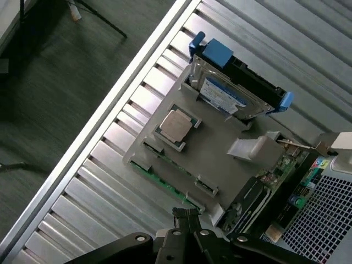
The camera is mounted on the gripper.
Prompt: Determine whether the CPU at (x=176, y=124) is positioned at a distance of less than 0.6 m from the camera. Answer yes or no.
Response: yes

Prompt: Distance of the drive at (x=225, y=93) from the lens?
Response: The image puts the drive at (x=225, y=93) at a depth of 0.267 m.

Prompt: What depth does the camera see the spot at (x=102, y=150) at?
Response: As far as I can tell, the spot at (x=102, y=150) is 0.381 m from the camera.

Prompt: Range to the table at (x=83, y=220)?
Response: The camera sees the table at (x=83, y=220) at a depth of 0.377 m.

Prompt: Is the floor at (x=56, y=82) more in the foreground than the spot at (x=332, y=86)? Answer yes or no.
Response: no

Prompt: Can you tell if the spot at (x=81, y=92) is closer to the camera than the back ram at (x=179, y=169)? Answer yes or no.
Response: no

